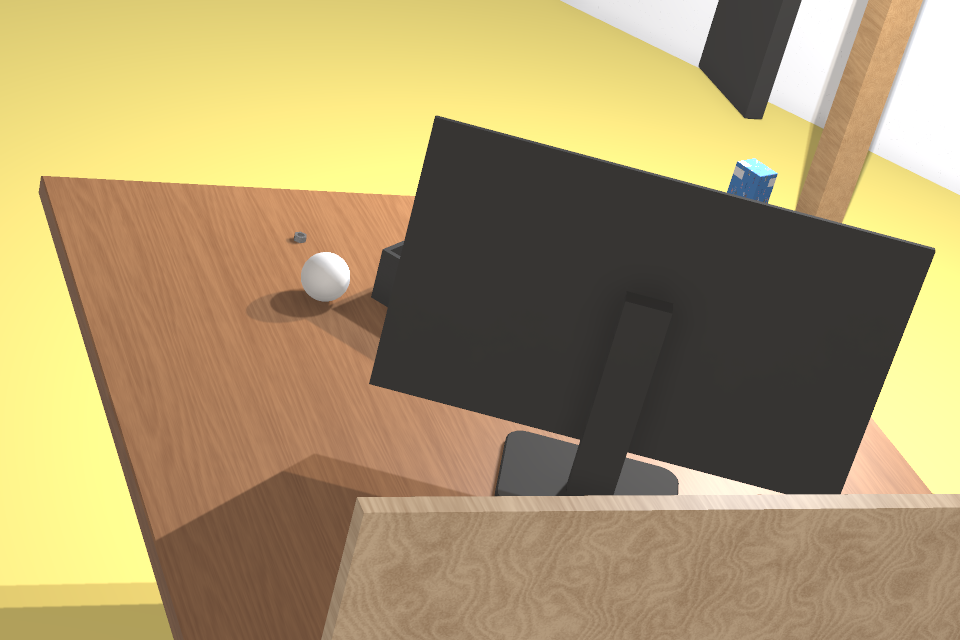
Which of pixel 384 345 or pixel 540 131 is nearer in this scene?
pixel 384 345

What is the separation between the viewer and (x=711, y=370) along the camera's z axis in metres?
2.409

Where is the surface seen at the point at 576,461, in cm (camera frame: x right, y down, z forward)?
(11.4, 16.7, 245.8)

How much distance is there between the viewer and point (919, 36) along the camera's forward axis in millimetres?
5172

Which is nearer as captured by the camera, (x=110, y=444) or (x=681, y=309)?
(x=681, y=309)

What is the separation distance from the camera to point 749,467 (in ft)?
8.090

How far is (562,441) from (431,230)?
366 mm

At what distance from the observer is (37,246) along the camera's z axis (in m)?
3.961

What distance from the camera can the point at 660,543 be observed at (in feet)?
5.633

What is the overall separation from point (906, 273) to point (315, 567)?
2.399ft

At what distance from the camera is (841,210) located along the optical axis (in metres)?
4.844

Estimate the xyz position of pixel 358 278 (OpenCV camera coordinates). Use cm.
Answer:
(-16.5, -5.6, 283.1)

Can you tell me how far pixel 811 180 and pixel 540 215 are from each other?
2.613 m

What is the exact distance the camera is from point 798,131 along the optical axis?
17.531ft

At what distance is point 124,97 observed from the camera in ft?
15.085

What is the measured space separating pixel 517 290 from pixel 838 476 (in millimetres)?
444

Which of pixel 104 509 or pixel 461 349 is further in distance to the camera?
pixel 104 509
